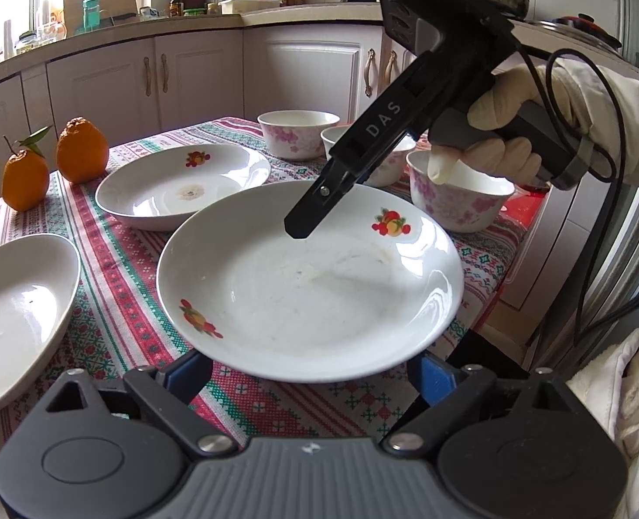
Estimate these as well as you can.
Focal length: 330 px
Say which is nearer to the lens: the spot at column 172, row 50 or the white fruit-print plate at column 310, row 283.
the white fruit-print plate at column 310, row 283
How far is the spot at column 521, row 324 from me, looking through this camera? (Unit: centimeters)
~84.3 cm
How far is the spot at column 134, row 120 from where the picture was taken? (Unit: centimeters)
~91.0 cm
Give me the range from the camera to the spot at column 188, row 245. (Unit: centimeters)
~18.4 cm
